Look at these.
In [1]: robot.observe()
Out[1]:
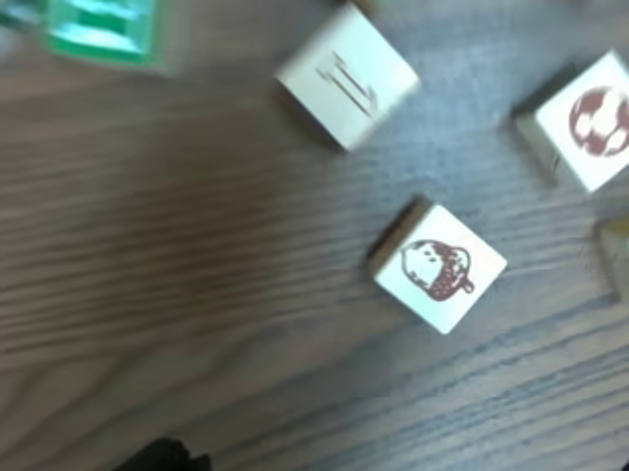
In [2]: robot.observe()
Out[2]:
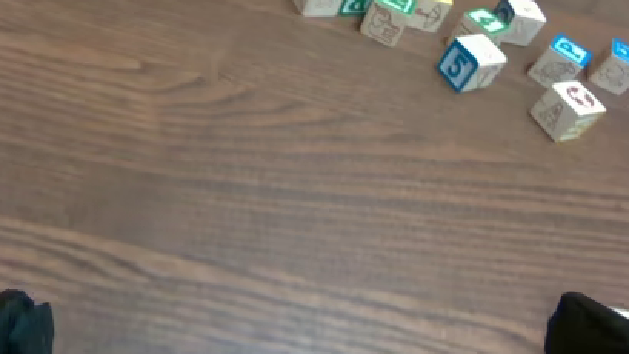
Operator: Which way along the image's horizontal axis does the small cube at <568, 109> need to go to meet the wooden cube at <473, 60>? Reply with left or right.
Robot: left
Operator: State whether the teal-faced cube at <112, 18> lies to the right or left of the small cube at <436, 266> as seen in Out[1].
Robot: left
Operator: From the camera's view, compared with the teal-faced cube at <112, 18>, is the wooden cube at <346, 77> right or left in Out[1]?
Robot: right
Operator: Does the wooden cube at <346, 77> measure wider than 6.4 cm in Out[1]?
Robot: No
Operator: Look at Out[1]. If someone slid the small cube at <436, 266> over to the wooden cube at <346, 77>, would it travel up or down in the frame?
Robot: up
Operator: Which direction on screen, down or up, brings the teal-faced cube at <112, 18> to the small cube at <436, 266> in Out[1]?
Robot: down
